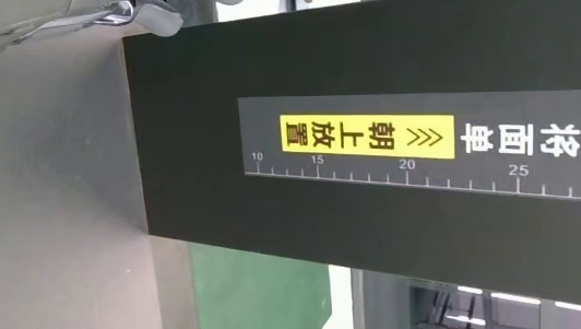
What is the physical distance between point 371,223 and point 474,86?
78 millimetres

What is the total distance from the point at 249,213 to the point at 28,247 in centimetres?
11.7

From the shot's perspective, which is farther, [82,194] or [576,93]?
[82,194]

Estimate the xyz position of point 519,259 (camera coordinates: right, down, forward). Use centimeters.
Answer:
(9.2, 3.8, 21.1)

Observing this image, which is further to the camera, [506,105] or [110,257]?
[110,257]

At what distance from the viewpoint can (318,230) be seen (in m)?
0.25

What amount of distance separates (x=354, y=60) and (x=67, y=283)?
19.3 centimetres

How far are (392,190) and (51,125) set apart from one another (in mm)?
176

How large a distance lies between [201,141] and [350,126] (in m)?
0.09

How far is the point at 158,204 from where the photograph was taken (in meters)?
0.30

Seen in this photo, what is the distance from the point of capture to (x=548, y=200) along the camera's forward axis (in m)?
0.20

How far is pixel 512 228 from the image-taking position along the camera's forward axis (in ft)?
0.69

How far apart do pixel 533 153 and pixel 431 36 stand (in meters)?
0.06

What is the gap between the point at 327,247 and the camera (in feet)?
0.82

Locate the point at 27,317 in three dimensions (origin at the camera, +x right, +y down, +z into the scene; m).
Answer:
(-0.134, 0.079, 0.230)

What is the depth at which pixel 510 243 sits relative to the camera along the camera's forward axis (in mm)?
211

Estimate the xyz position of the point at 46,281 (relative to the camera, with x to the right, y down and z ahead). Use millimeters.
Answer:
(-129, 63, 239)

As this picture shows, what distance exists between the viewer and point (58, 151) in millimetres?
240

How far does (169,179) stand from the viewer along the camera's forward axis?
28.8 centimetres

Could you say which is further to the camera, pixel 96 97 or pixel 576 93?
pixel 96 97

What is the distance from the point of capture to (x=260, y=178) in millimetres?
258
